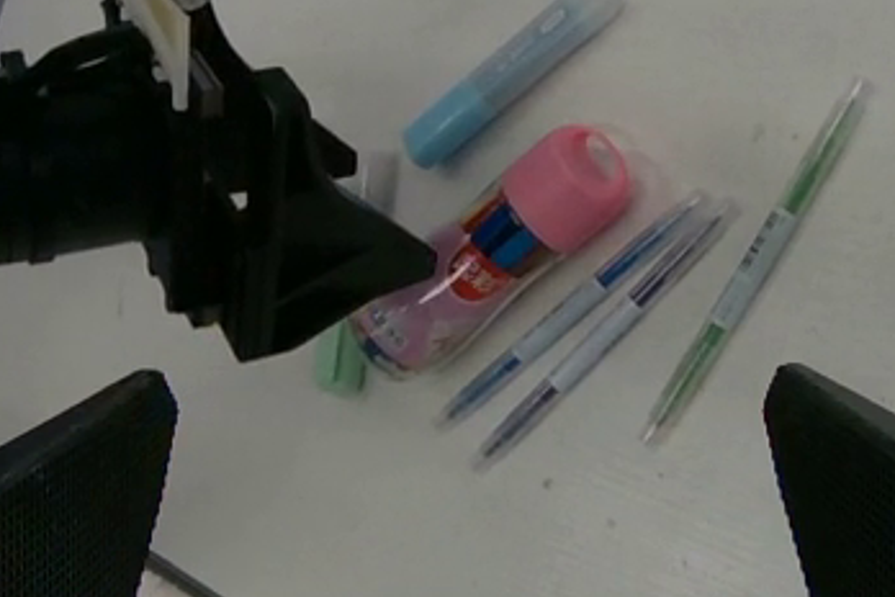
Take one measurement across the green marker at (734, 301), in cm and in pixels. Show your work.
True size ~ 15.2 cm
Endpoints: (650, 441), (866, 85)
Apparent size = sqrt((866 - 650)**2 + (441 - 85)**2) = 416 px
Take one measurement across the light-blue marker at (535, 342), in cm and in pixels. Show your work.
True size ~ 15.0 cm
Endpoints: (442, 424), (703, 195)
Apparent size = sqrt((703 - 442)**2 + (424 - 195)**2) = 347 px
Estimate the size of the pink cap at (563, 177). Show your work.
True size ~ 4.2 cm
Endpoints: (535, 144), (605, 227)
Apparent size = sqrt((605 - 535)**2 + (227 - 144)**2) = 109 px
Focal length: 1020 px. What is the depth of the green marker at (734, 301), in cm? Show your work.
Distance = focal length * true size / apparent size = 1020 * 15.2 / 416 = 37.3 cm
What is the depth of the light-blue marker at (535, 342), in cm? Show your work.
Distance = focal length * true size / apparent size = 1020 * 15.0 / 347 = 44.1 cm
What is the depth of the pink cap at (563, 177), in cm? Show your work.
Distance = focal length * true size / apparent size = 1020 * 4.2 / 109 = 39.3 cm
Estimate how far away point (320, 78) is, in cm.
53.6
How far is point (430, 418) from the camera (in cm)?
44.7
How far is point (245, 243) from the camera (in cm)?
31.9
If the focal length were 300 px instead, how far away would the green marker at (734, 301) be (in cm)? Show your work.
Distance = focal length * true size / apparent size = 300 * 15.2 / 416 = 11.0 cm
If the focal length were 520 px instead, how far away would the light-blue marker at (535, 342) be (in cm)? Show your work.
Distance = focal length * true size / apparent size = 520 * 15.0 / 347 = 22.5 cm
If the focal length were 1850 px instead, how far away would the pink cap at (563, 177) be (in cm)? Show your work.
Distance = focal length * true size / apparent size = 1850 * 4.2 / 109 = 71.3 cm
